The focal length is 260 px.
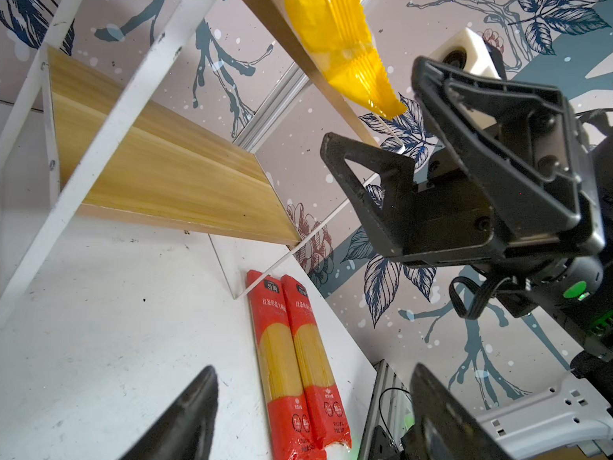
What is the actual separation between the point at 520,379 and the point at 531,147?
2.402 feet

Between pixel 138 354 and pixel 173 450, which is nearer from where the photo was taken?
pixel 173 450

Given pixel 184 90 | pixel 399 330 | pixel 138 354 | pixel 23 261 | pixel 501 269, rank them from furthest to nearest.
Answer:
pixel 399 330 → pixel 184 90 → pixel 138 354 → pixel 23 261 → pixel 501 269

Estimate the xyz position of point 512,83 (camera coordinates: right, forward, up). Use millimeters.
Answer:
(89, 110, 59)

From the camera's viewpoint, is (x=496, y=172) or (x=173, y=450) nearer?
(x=173, y=450)

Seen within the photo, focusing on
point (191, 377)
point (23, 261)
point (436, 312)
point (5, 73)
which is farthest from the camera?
point (436, 312)

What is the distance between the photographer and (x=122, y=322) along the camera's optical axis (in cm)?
31.6

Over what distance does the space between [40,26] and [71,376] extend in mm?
449

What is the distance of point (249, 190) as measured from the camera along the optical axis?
0.40 metres

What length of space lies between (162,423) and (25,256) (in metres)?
0.20

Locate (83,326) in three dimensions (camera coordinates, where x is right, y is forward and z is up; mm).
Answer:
(-235, 286, -94)

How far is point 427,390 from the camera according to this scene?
0.260ft

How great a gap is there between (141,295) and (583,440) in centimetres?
56.8

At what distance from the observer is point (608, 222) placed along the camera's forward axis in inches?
6.12

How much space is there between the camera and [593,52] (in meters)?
0.50

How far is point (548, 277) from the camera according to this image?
0.518ft

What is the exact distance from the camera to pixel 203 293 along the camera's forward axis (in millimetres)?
429

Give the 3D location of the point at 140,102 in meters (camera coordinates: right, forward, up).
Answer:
(-0.095, 0.153, 0.068)

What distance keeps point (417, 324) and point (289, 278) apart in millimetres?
371

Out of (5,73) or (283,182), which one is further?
(283,182)

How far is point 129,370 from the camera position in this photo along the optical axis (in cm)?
29.1

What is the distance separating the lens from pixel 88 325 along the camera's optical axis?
0.29 m

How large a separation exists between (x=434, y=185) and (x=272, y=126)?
707 mm
